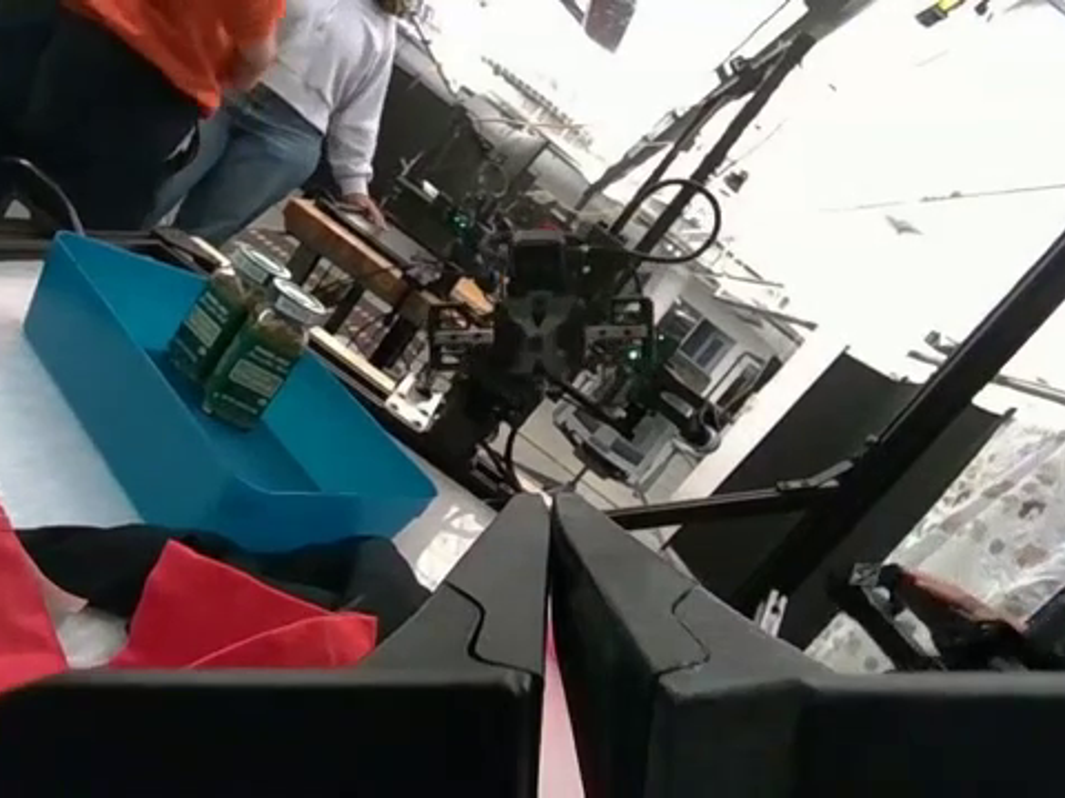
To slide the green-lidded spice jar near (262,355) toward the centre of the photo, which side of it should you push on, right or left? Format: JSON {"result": "left"}
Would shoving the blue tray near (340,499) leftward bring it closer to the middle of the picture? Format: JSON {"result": "no"}
